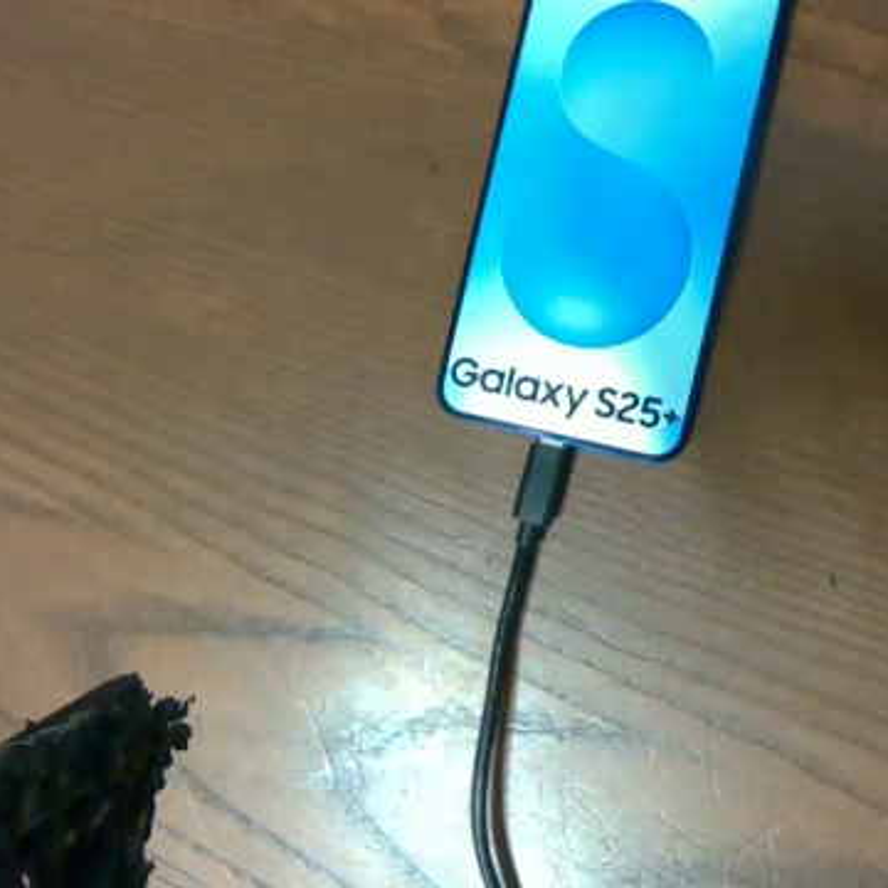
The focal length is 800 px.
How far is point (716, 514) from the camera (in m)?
0.229
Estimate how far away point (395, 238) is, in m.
0.252
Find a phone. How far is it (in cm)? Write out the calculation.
Pixel: (627, 139)
Edges: (488, 177), (733, 235)
Span in pixels = sqrt((733 - 488)^2 + (235 - 177)^2) = 252 px
True span: about 7.3 cm
Distance = focal length * true span / span in pixels = 800 * 7.3 / 252 = 23.2 cm
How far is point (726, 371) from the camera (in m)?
0.231
